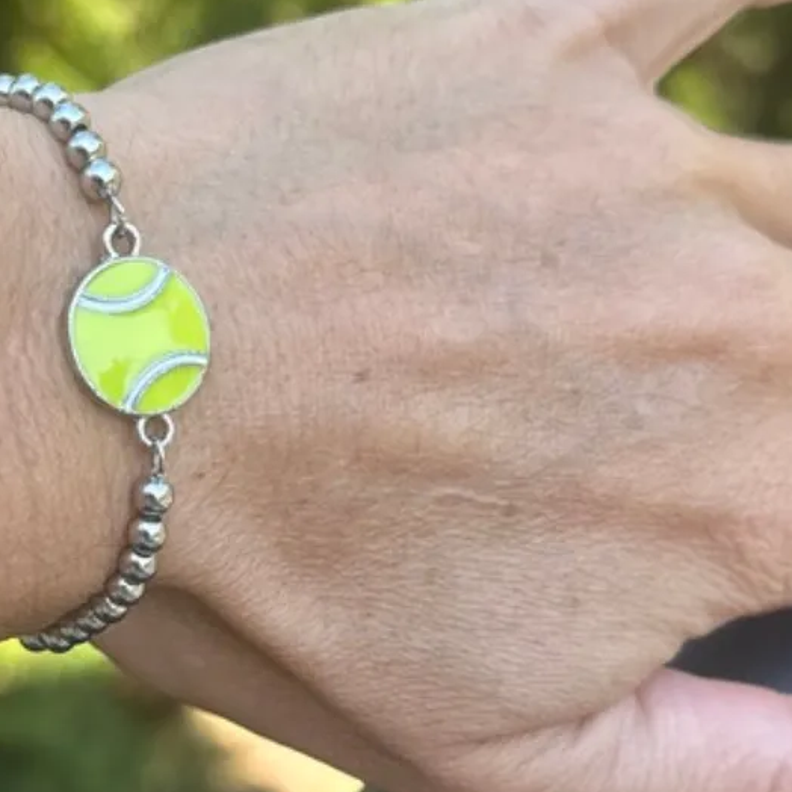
what depth is the tennis ball charm near (138,336) at
About 28.1 cm.
the depth at the bracelet near (118,345)?
About 28.0 cm.
Tell me if the spot at (694,303) is nearer to the camera than 20 cm.
No.
How far back from the lens is the spot at (745,265)?
About 31.9 cm.
From where this photo was taken, how far away is the spot at (608,754)?
About 28.3 cm.
